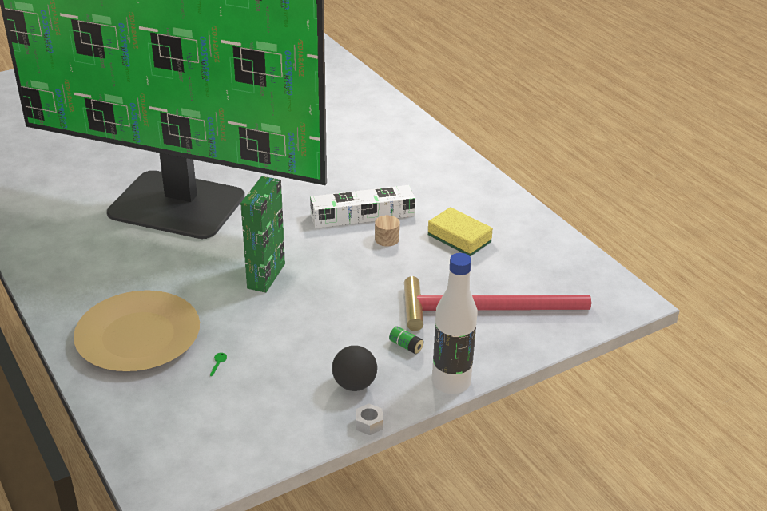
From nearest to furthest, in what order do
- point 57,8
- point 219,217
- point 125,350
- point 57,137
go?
1. point 125,350
2. point 57,8
3. point 219,217
4. point 57,137

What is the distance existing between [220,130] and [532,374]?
0.686 m

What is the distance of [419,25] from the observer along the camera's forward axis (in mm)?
4209

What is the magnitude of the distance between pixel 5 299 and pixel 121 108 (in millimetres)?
1112

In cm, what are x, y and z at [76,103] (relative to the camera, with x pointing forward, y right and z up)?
(191.0, -55.7, 27.6)

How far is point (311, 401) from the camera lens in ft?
5.148

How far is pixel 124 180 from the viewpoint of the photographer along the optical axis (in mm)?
2047

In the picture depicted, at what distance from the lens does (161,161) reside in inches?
76.28

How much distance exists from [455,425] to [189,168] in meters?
0.914

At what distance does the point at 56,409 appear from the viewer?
2463 mm

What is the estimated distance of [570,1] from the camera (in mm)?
4427

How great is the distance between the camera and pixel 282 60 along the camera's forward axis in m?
1.718

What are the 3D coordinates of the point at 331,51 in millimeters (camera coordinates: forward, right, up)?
(2518, -125, 488)

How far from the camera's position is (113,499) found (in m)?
1.421

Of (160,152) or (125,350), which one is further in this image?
(160,152)

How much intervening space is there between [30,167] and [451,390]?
3.322 ft

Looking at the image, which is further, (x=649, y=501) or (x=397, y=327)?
(x=649, y=501)
